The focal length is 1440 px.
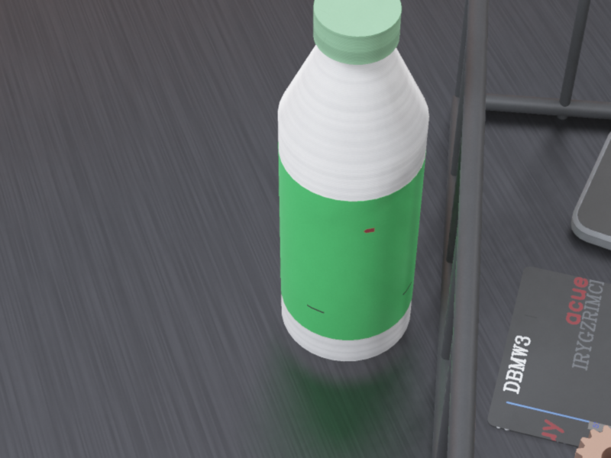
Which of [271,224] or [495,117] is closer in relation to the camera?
[271,224]

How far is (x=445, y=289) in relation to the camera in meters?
0.619

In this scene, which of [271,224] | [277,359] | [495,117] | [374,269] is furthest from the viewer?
[495,117]

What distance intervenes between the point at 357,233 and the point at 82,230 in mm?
163

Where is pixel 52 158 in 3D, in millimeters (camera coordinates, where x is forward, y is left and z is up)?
(680, 119, 33)

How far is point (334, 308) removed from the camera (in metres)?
0.578

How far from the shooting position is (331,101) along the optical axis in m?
0.505

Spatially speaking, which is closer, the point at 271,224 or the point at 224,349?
the point at 224,349

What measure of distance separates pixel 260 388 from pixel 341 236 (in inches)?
3.50

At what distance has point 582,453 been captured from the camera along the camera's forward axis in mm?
550

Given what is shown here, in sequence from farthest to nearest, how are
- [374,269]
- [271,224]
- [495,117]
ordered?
1. [495,117]
2. [271,224]
3. [374,269]

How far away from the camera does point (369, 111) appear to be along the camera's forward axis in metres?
0.505

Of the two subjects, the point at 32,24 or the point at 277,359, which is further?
the point at 32,24

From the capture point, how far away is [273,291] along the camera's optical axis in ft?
2.065

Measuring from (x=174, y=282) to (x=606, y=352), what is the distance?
7.41 inches

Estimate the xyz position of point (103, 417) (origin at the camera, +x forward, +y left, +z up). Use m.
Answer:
(0.587, 0.082, -0.077)

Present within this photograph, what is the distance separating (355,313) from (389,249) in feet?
0.125

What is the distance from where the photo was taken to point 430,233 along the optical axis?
651 millimetres

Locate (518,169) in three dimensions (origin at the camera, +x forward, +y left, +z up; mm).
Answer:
(676, -100, 28)

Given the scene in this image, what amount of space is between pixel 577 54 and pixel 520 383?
16.4cm

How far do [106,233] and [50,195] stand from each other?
36 millimetres

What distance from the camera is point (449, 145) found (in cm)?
67.7

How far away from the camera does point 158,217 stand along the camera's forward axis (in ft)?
2.155
